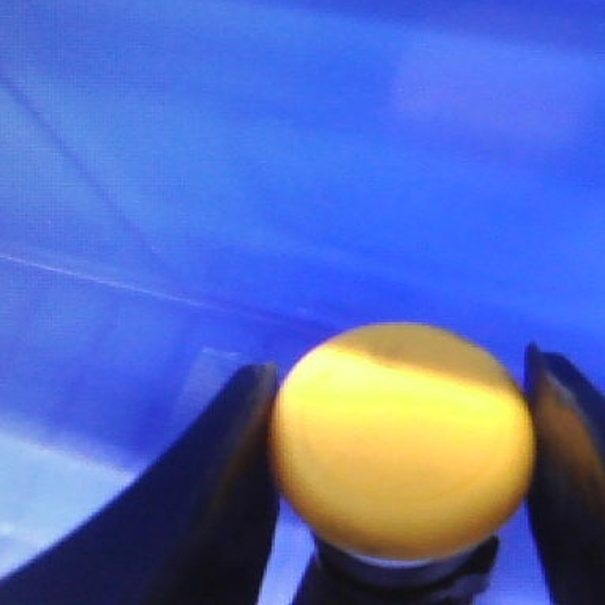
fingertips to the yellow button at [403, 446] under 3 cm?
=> yes
